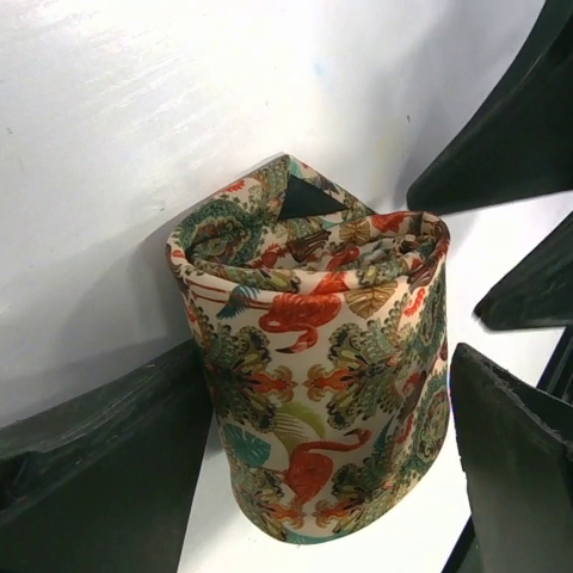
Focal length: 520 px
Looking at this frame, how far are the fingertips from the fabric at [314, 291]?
Around 4.9 centimeters
